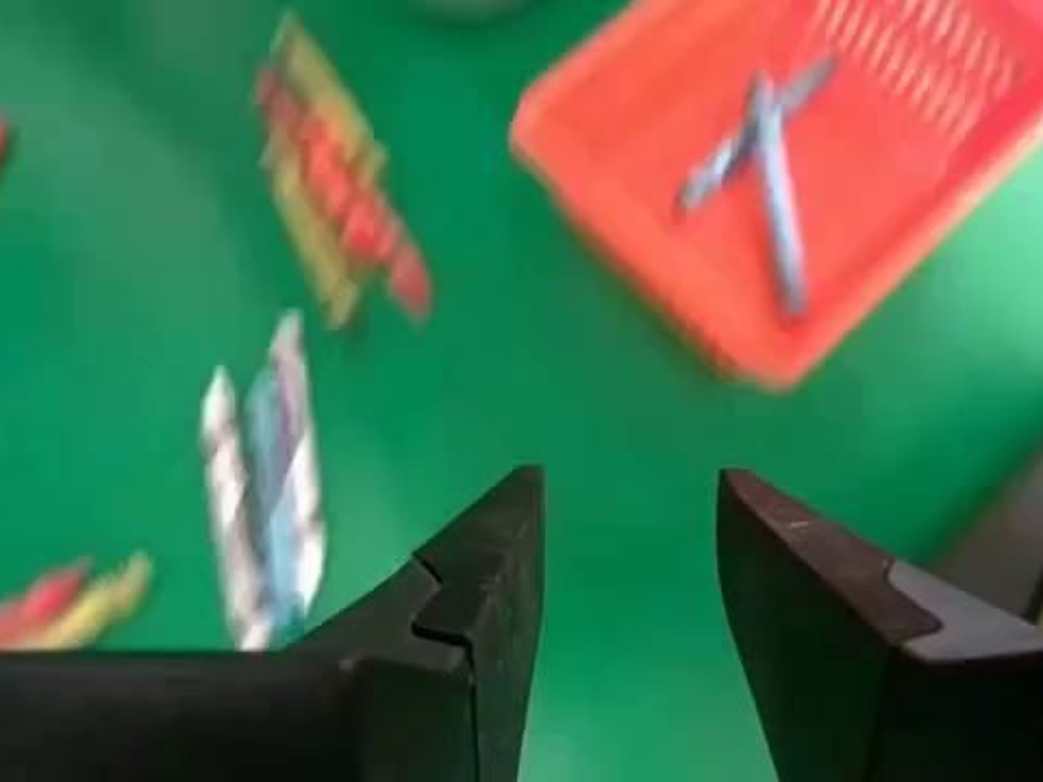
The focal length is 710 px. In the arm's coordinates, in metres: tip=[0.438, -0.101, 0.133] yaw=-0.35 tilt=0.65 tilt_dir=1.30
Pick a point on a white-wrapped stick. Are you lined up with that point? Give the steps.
White-wrapped stick: at (285, 350)
Spot straight below the gripper: (634, 554)
Error right in the picture ≈ -0.121 m
Error up in the picture ≈ 0.069 m
Picture right, in the arm's axes = (cos(yaw), sin(yaw)) = (cos(-0.35), sin(-0.35)) = (0.939, -0.343)
Picture up, in the arm's axes = (-sin(yaw), cos(yaw)) = (0.343, 0.939)
Move = error right * picture right + error up * picture up = -0.121 * (0.939, -0.343) + 0.069 * (0.343, 0.939) = (-0.090, 0.106) m
Goal = tip + move = (0.438, -0.101) + (-0.090, 0.106) = (0.348, 0.005) m
Distance to move = sqrt((-0.090)^2 + 0.106^2) = 0.139 m
Lined up (within 0.02 m)? 0.139 >= 0.02, so no
